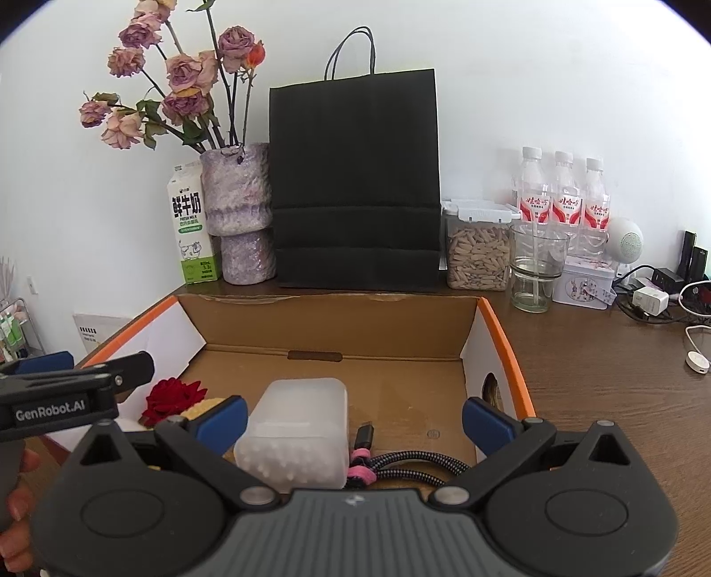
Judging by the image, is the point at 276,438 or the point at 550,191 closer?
the point at 276,438

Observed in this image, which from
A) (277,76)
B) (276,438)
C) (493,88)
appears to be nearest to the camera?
(276,438)

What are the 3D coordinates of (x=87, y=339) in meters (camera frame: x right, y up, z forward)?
(-1.011, -0.072, 0.932)

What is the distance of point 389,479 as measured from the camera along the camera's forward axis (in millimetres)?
197

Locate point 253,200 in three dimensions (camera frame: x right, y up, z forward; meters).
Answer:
(-0.165, 0.190, 0.484)

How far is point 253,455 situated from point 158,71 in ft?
2.629

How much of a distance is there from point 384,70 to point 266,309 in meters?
0.442

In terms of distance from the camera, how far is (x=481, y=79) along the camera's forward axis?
1.337 feet

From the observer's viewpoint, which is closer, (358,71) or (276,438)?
(276,438)

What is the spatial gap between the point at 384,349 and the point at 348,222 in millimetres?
225

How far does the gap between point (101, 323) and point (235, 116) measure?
85.3 centimetres

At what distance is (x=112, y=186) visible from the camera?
63.3 cm

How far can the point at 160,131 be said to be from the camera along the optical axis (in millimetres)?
404

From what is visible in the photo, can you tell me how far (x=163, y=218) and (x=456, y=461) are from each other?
0.759m

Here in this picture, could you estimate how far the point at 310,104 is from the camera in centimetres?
40.5

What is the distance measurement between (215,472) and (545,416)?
10.41 inches

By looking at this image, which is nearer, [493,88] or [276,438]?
[276,438]

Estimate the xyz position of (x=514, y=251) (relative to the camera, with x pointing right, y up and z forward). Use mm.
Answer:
(216, 95, 411)

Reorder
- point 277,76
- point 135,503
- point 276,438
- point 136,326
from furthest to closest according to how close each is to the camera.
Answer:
point 277,76 > point 136,326 > point 276,438 > point 135,503

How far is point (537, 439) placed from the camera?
7.4 cm

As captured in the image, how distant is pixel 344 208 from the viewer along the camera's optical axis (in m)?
0.458

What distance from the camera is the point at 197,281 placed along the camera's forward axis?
584 millimetres

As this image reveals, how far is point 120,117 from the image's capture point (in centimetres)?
33.8
